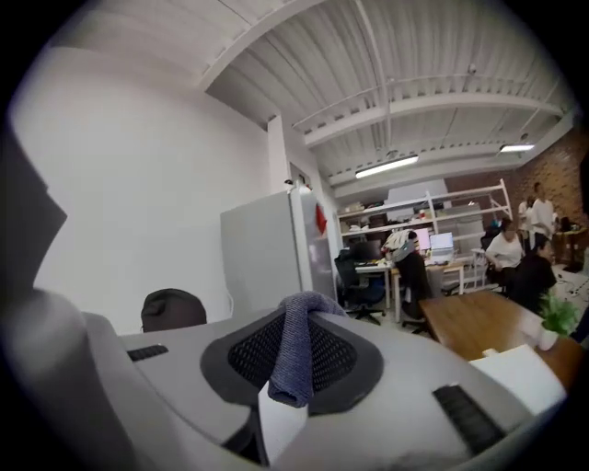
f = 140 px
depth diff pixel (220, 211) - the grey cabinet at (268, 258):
10.3 inches
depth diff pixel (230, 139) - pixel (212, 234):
8.2 inches
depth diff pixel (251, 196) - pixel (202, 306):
28.8 inches
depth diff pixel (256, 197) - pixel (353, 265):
-39.3 inches
